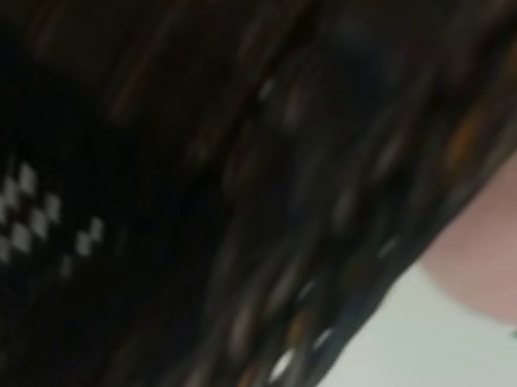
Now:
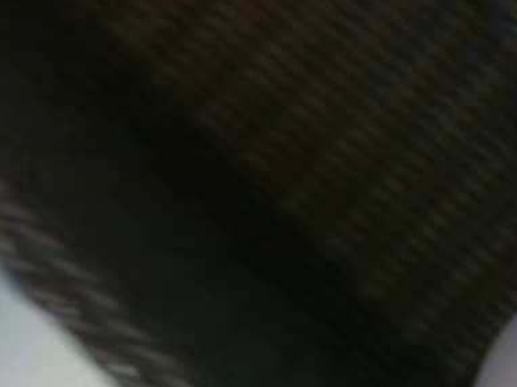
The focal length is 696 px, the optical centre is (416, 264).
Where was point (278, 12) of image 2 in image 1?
out of view
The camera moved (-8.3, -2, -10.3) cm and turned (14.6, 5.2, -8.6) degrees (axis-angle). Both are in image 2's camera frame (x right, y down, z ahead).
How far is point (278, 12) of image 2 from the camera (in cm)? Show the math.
Match in image 1: out of view, so can't triangulate
Estimated depth ~ 25.5 cm
